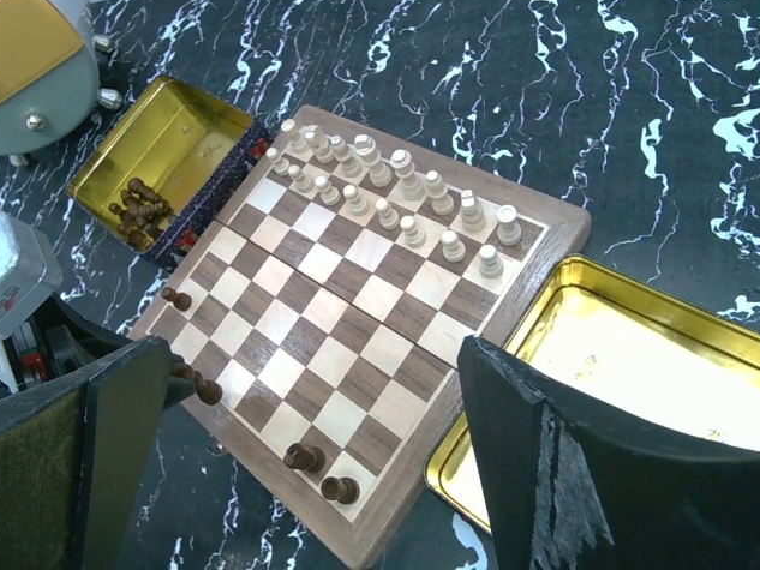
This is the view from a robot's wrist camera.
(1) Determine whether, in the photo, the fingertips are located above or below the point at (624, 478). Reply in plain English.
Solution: The fingertips appear above the point at (624, 478) in the photo.
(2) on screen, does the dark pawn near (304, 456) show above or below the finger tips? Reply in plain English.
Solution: The dark pawn near (304, 456) appears below the finger tips in the image.
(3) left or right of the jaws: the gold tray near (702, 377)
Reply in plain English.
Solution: Horizontally, the gold tray near (702, 377) is offset from the gripper to the right.
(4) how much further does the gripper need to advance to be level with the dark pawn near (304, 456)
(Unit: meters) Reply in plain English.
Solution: The approach-axis offset between the TCP and the dark pawn near (304, 456) is 0.049 m.
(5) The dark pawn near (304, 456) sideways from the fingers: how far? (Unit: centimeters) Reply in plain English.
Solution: Compared with the fingertips, the dark pawn near (304, 456) sits off to the side by 1.3 cm to the left.
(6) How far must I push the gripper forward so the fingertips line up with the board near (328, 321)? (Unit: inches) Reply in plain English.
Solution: The axial distance from the jaws to the board near (328, 321) is 6.1 in.
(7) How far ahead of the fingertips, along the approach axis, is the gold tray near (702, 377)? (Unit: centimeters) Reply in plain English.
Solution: The forward distance from the fingertips along the tool axis to the gold tray near (702, 377) is 7.3 cm.
